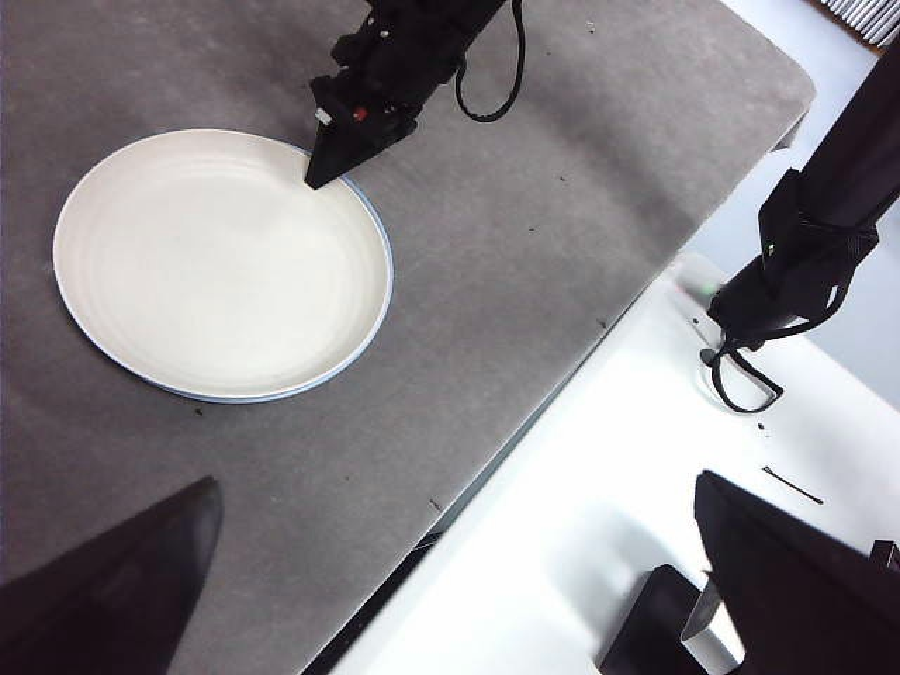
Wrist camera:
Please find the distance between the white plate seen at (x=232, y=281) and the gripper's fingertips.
I'd put it at 367 mm.
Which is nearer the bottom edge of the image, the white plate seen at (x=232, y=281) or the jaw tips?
The jaw tips are nearer the bottom of the image than the white plate seen at (x=232, y=281).
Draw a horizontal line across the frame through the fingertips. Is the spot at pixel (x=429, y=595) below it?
Yes.
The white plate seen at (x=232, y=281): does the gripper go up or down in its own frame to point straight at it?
You'd move down.
